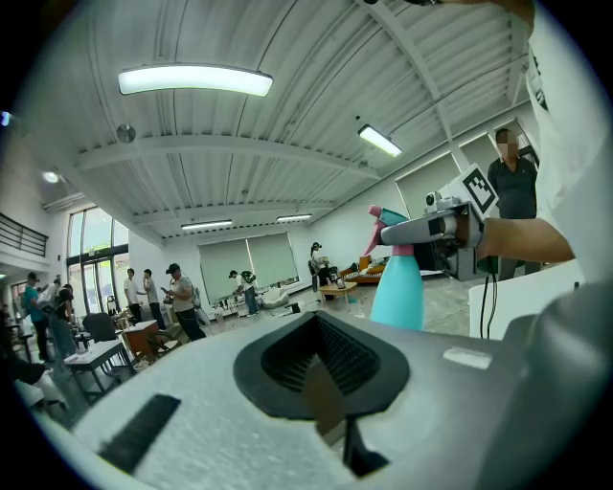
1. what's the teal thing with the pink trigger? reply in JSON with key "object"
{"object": "spray bottle"}
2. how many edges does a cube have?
A cube has 12 edges.
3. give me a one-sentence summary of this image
A fisheye view of a large white room with a ribbed ceiling, where several people stand around in the background and a gripper with a square black-and-white marker holds a teal spray bottle up close.
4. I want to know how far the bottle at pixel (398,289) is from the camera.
~0.5 ft
